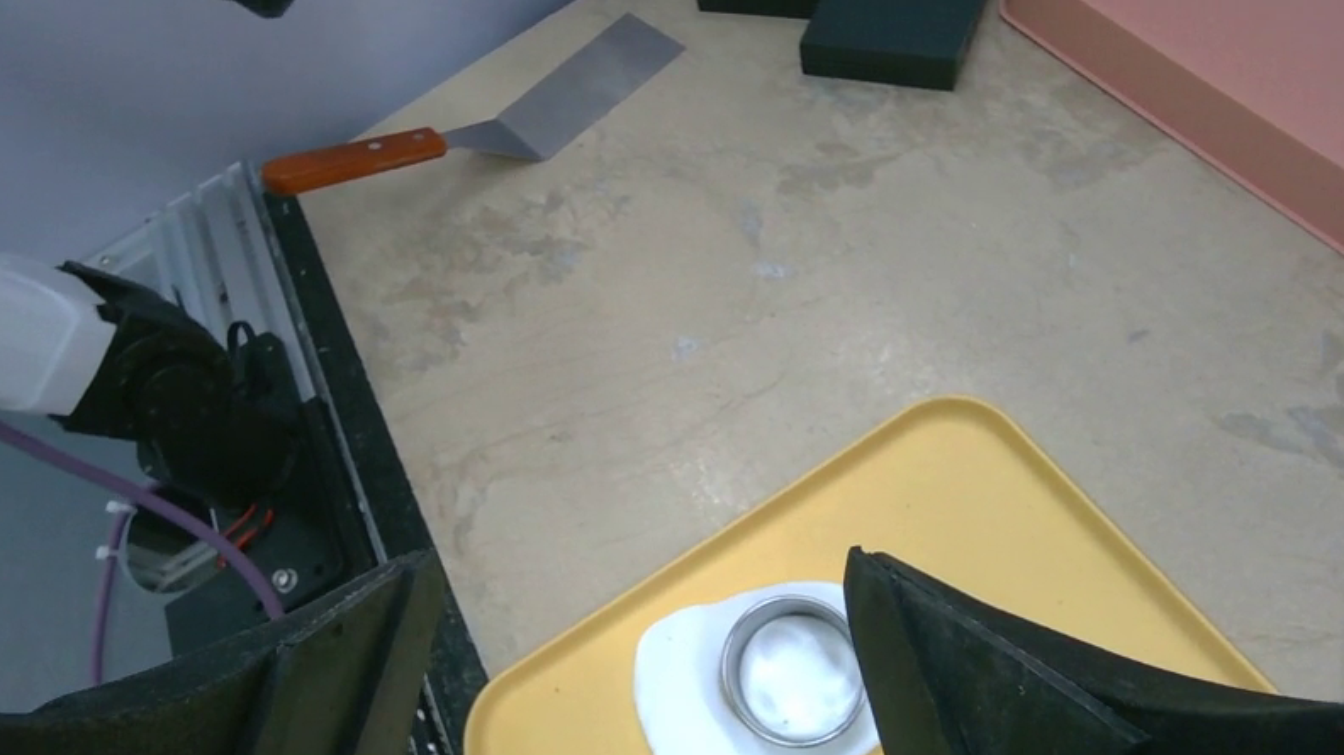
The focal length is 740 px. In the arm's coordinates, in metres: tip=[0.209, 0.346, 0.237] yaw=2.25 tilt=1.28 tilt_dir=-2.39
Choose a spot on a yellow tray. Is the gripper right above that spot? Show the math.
Yellow tray: pixel (940, 492)
Where the gripper would land: (765, 666)
Offset right in the picture ~ 0.088 m
Offset up in the picture ~ 0.078 m
Picture right, in the arm's axes = (cos(yaw), sin(yaw)) = (cos(2.25), sin(2.25)) = (-0.628, 0.778)
Picture up, in the arm's axes = (-sin(yaw), cos(yaw)) = (-0.778, -0.628)
Move = offset right * picture right + offset up * picture up = 0.088 * (-0.628, 0.778) + 0.078 * (-0.778, -0.628) = (-0.116, 0.019) m
New position = tip + move = (0.209, 0.346) + (-0.116, 0.019) = (0.093, 0.365) m
Length of the move = sqrt((-0.116)**2 + 0.019**2) = 0.118 m
Lined up (within 0.02 m)? 0.118 >= 0.02, so no
